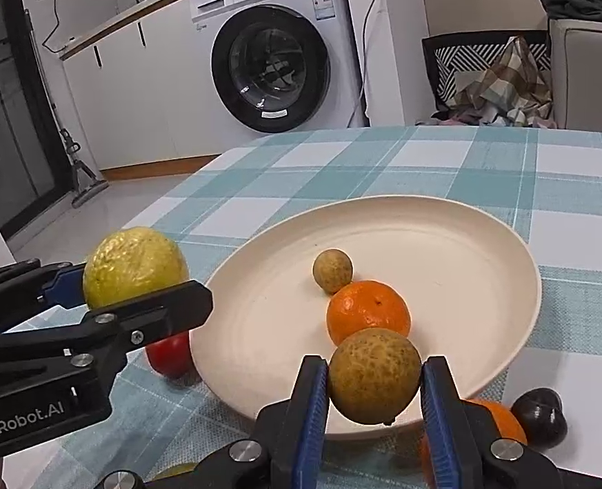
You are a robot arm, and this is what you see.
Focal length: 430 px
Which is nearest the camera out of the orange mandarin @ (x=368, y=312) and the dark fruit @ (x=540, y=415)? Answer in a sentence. From the camera's viewpoint, the closer of the orange mandarin @ (x=368, y=312) and the dark fruit @ (x=540, y=415) is the dark fruit.
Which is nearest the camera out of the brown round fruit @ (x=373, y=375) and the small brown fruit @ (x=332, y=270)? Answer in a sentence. From the camera's viewpoint, the closer of the brown round fruit @ (x=373, y=375) and the small brown fruit @ (x=332, y=270) is the brown round fruit.
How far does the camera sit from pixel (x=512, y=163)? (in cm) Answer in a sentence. Seen from the camera, pixel (x=512, y=163) lies at a depth of 38.5 centimetres.
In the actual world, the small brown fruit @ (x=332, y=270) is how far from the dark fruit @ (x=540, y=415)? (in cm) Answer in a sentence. The real-world distance between the small brown fruit @ (x=332, y=270) and the dark fruit @ (x=540, y=415) is approximately 15.2 centimetres.
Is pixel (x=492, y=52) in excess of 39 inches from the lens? yes
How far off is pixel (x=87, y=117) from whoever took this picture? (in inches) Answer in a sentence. From where the picture was taken, pixel (x=87, y=117) is about 97.6 inches away.
